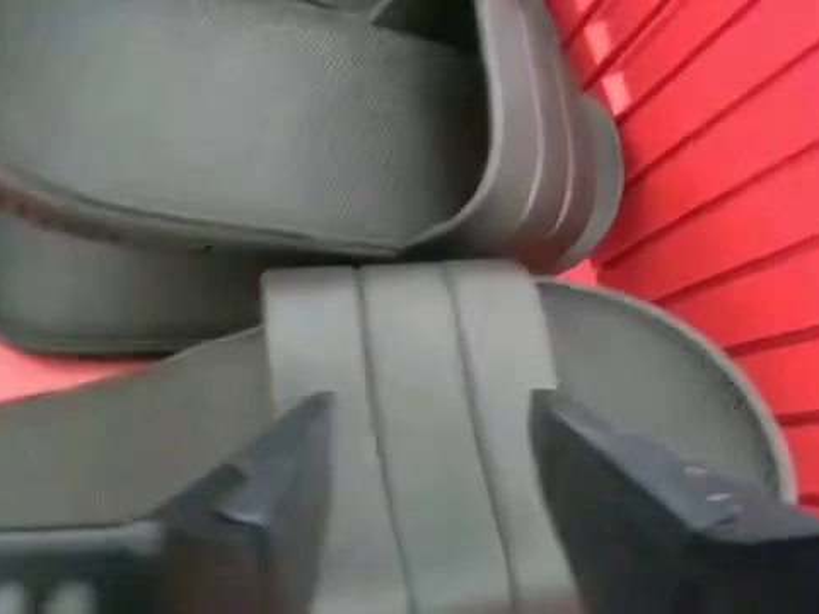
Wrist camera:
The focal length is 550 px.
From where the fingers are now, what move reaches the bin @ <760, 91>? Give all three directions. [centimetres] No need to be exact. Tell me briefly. 14 centimeters to the right, 6 centimeters up and 14 centimeters forward.
